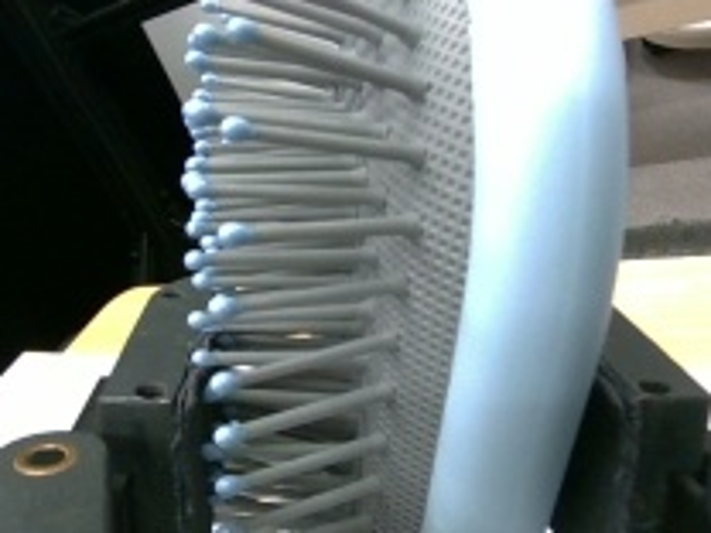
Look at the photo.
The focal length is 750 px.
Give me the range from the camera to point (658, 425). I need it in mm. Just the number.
76
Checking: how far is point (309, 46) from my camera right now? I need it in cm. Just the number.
8.0
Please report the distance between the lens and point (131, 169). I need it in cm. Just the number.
137.8
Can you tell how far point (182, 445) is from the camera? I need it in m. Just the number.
0.076
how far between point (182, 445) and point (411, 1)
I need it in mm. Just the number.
52
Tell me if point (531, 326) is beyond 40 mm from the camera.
Yes.
